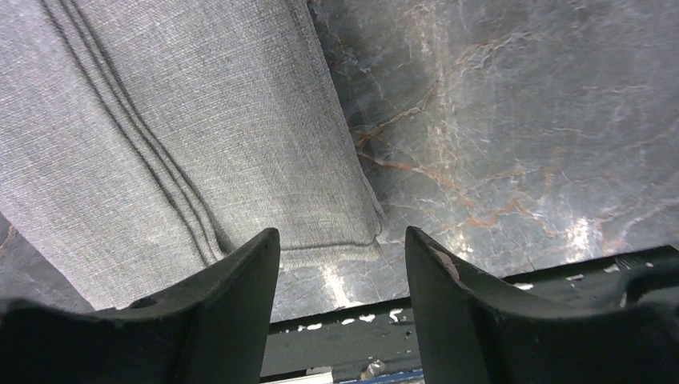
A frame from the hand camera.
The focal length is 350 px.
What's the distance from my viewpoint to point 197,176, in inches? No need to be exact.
7 inches
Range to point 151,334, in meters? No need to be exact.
0.05 meters
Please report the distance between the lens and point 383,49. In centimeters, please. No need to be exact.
14 centimeters
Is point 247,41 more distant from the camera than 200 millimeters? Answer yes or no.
no
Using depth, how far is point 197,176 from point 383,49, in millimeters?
104 millimeters
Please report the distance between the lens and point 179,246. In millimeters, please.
187 millimeters
